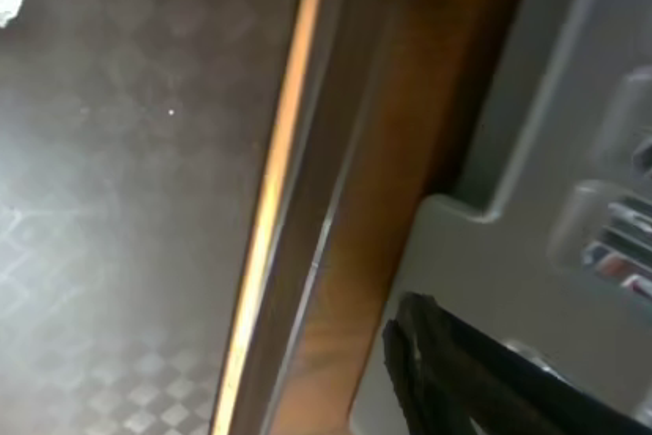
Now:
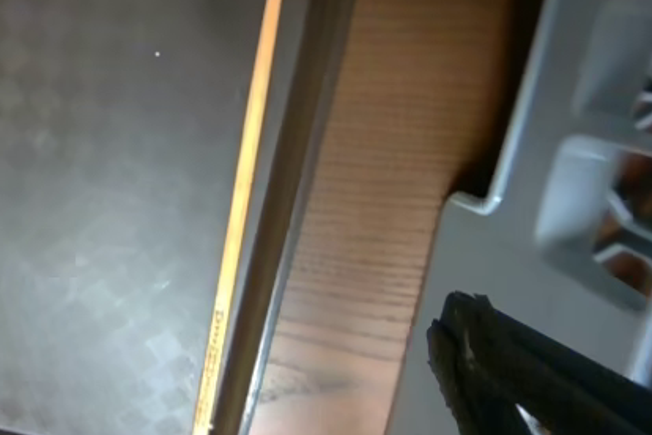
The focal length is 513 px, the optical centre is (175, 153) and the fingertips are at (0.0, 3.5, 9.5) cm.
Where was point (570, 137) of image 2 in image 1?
[589, 181]
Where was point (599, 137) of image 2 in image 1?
[614, 182]
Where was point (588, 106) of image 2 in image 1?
[605, 154]
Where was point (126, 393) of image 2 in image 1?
out of view
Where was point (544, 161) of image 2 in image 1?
[556, 193]
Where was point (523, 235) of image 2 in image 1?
[531, 250]
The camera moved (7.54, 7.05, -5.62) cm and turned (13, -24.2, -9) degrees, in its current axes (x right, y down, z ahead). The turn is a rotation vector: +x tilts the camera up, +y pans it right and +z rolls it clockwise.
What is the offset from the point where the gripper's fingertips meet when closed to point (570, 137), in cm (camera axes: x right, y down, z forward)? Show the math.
Same point in image 1: (589, 181)
Lens distortion: small
Corrected for the turn = (589, 181) rotated by (-13, 24.2, 9) degrees = (1229, 522)
Disparity in x = 1229 - 570 = 659 px
Pixels from centre = 1229 - 175 = 1054 px
Depth = (focal length * move right - pixels from centre * move ahead) / disparity = (513 * 7.54 - 1054 * (-5.62)) / 659 = (3868.02 - (-5923.48)) / 659 = 9791.5 / 659 = 14.9 cm
Right of the camera ~ 11.7 cm
Down from the camera ~ -0.5 cm
Offset = (right, down, depth) - fingertips = (11.7, -0.5, 14.9) - (0.0, 3.5, 9.5) = (11.7, -4.0, 5.4) cm
Would the fingertips close on that exact spot? no
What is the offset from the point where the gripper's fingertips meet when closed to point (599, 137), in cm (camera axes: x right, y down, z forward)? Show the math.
Same point in image 1: (614, 182)
Lens distortion: small
Corrected for the turn = (614, 182) rotated by (-13, 24.2, 9) degrees = (1316, 544)
Disparity in x = 1316 - 599 = 717 px
Pixels from centre = 1316 - 175 = 1141 px
Depth = (focal length * move right - pixels from centre * move ahead) / disparity = (513 * 7.54 - 1141 * (-5.62)) / 717 = (3868.02 - (-6412.42)) / 717 = 10280.44 / 717 = 14.3 cm
Right of the camera ~ 12.0 cm
Down from the camera ~ -0.4 cm
Offset = (right, down, depth) - fingertips = (12.0, -0.4, 14.3) - (0.0, 3.5, 9.5) = (12.0, -3.9, 4.8) cm
Would the fingertips close on that exact spot? no
